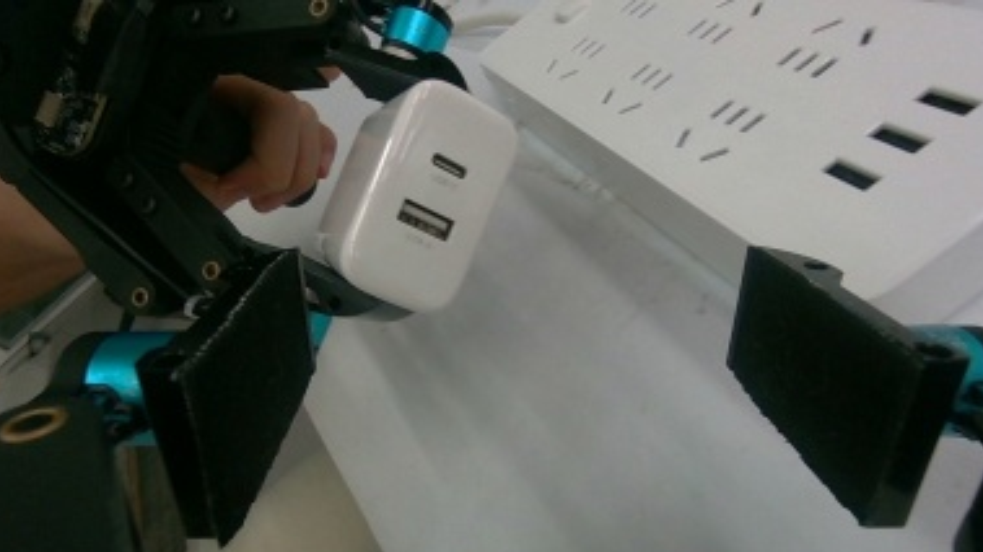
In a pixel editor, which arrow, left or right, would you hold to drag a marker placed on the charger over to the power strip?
right

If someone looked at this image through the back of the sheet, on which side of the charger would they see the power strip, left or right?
left

